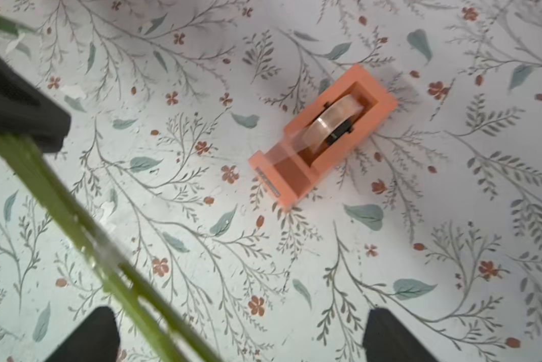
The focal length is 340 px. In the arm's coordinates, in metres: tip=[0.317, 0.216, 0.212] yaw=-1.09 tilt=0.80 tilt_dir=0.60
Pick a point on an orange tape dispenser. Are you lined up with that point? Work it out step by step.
Orange tape dispenser: pixel (342, 117)
Where the gripper would land if lowered straight down: (271, 283)
Gap right in the picture: about 0.055 m
Gap up in the picture: about 0.107 m
Picture right, in the arm's axes = (cos(yaw), sin(yaw)) = (cos(-1.09), sin(-1.09)) = (0.462, -0.887)
Picture up, in the arm's axes = (-sin(yaw), cos(yaw)) = (0.887, 0.462)
Move = gap right * picture right + gap up * picture up = 0.055 * (0.462, -0.887) + 0.107 * (0.887, 0.462) = (0.120, 0.001) m
Goal = tip + move = (0.317, 0.216) + (0.120, 0.001) = (0.437, 0.217) m
Length of the move = sqrt(0.120^2 + 0.001^2) = 0.120 m
Lined up (within 0.02 m)? 0.120 >= 0.02, so no
